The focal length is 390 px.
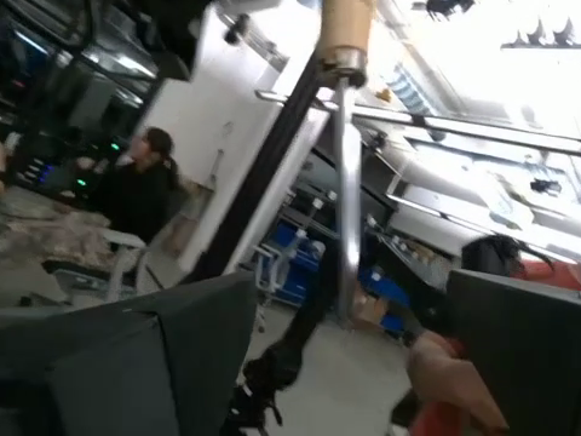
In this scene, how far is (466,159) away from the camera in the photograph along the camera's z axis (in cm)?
435.2

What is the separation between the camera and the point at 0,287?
2.429 meters

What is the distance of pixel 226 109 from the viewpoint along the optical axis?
4619 mm

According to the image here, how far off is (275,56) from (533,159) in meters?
3.020

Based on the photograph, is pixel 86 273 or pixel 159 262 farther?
pixel 159 262

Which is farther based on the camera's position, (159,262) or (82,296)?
(159,262)

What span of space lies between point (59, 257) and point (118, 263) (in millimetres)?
272

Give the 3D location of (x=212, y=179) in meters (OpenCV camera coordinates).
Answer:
(-0.907, -0.446, 4.692)

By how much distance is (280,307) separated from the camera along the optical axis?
4653mm

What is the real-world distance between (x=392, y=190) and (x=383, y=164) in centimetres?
40.8

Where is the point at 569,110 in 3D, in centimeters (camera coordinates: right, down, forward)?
(206.8, -79.5, 274.7)

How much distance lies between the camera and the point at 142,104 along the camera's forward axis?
4356mm

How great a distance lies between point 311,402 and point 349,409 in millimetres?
392

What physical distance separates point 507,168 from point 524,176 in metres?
0.179

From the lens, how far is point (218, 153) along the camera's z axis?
15.300 ft

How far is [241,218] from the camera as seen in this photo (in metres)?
0.606

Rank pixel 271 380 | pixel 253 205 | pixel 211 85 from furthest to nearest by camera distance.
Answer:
1. pixel 211 85
2. pixel 271 380
3. pixel 253 205

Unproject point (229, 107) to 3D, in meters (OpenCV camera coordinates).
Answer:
(-0.701, -1.284, 4.622)

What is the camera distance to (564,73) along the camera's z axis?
2.511 m

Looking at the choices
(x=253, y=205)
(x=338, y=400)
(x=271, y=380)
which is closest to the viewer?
(x=253, y=205)

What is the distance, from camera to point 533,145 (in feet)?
7.556

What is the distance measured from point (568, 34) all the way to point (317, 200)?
11.695ft

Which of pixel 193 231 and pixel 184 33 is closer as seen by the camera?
pixel 184 33
